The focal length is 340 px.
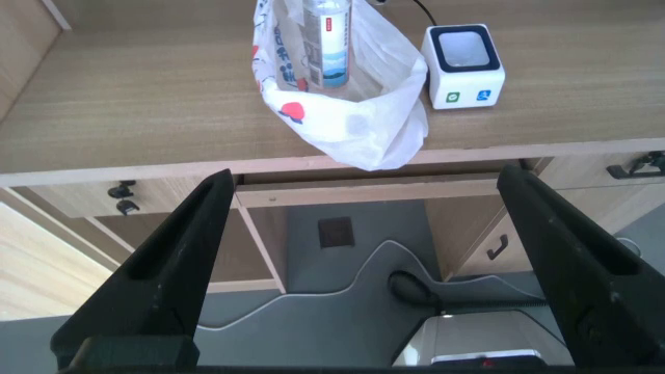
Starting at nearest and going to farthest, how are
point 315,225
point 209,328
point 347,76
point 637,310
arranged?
point 637,310, point 347,76, point 209,328, point 315,225

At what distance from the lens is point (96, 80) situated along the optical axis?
20.69 inches

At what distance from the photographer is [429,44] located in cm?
47.7

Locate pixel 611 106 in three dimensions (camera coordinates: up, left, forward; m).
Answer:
(0.130, -0.403, 0.498)

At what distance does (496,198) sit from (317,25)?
487 mm

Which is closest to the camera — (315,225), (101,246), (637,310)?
(637,310)

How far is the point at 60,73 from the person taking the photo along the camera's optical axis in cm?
53.5

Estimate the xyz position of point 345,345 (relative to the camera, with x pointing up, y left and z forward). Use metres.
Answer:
(-0.411, -0.036, 0.955)

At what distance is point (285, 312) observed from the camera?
1.002 metres

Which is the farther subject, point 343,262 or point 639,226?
point 639,226

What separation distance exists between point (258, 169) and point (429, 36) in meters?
0.299

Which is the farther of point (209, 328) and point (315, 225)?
point (315, 225)

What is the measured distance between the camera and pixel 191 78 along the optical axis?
526mm

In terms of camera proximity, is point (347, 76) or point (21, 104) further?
point (21, 104)

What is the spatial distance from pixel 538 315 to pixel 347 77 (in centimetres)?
96.1

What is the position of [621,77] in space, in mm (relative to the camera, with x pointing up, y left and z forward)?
(184, -446, 532)

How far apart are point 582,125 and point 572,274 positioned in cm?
49.5

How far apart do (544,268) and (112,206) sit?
0.573 m

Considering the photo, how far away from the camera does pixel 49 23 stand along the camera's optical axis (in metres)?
0.573

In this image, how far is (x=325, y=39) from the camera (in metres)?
0.390

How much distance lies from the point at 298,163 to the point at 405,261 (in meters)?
0.719

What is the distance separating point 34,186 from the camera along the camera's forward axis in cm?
47.8

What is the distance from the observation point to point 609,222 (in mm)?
722
